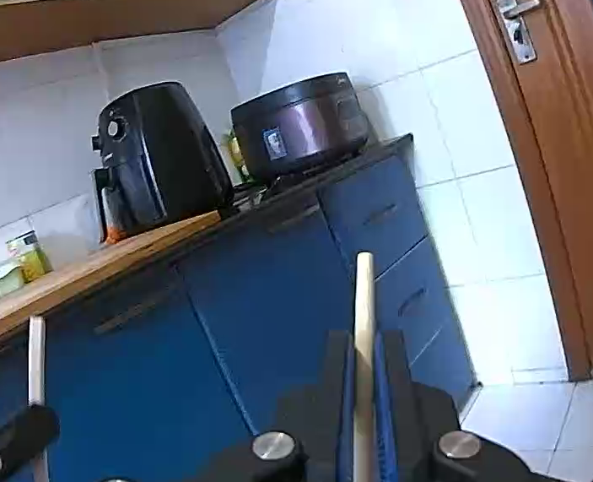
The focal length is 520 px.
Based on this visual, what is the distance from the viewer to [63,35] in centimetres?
109.3

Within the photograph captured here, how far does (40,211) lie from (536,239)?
3.943ft

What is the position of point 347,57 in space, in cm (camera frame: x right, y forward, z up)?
(13.1, 134.3, 49.7)

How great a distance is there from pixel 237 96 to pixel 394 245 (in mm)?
748

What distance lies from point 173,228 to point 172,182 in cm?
18.5

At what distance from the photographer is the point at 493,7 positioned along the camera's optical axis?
1056 millimetres

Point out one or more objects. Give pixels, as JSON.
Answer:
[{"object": "cream-coloured stick-like utensil", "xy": [364, 304]}]

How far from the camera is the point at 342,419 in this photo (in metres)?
0.088

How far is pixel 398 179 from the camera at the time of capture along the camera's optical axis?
50.58 inches

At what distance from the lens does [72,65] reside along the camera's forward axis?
1195 mm

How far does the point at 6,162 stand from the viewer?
105.0 centimetres

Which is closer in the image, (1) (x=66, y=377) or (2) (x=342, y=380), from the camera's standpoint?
(2) (x=342, y=380)

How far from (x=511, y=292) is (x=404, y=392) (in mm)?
1336

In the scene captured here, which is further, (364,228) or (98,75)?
(98,75)

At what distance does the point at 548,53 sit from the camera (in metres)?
1.020

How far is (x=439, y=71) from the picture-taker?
1.205m

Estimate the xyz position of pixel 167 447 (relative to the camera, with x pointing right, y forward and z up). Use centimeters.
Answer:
(-19.6, 70.8, -30.4)

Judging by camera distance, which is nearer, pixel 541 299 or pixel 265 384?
pixel 265 384
